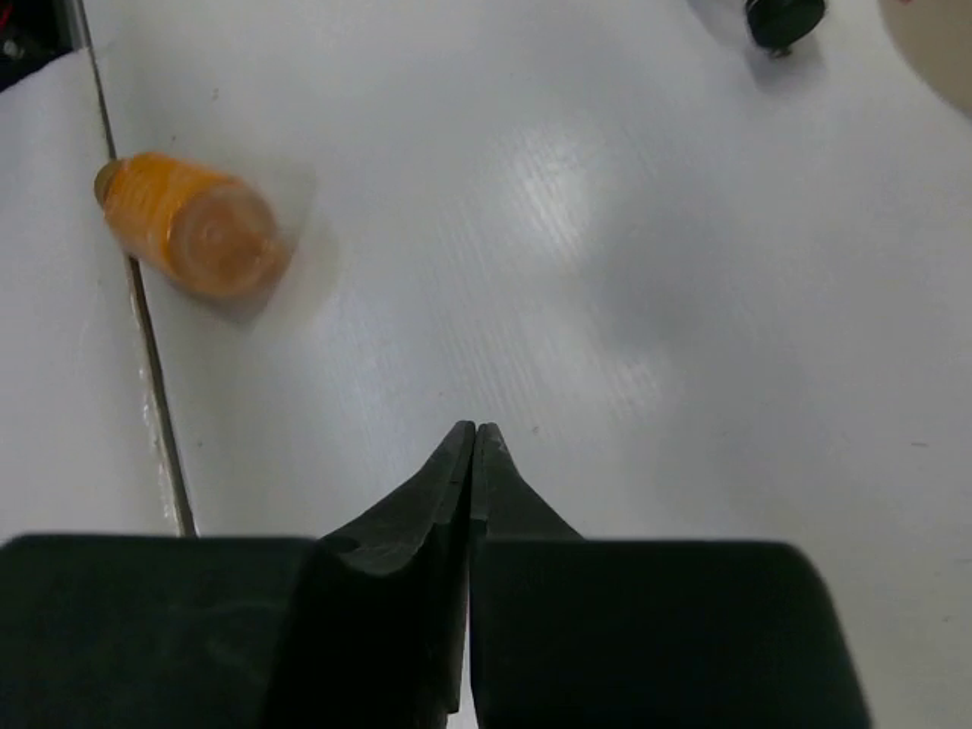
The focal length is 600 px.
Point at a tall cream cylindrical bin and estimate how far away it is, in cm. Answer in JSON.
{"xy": [930, 31], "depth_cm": 26.4}
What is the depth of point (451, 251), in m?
0.32
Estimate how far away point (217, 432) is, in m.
0.33
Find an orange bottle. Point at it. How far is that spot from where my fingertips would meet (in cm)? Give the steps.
Where the fingertips would meet: at (476, 436), depth ≈ 14.9 cm
Orange bottle: at (187, 219), depth ≈ 29.3 cm
Ahead = object depth - fingertip depth = 29.3 - 14.9 = 14.4 cm
Right of the fingertips ≈ -14.9 cm
Down from the fingertips ≈ -8.9 cm
Distance = √(ahead² + right² + down²) = √(14.4² + (-14.9)² + (-8.9)²) = 22.6 cm
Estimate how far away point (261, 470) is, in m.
0.32
